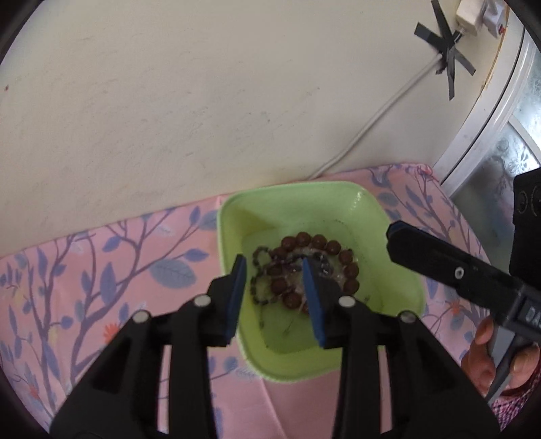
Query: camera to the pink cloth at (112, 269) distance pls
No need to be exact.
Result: 177 mm
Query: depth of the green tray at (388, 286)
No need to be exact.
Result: 191 mm
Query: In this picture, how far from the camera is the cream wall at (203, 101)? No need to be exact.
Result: 140 mm
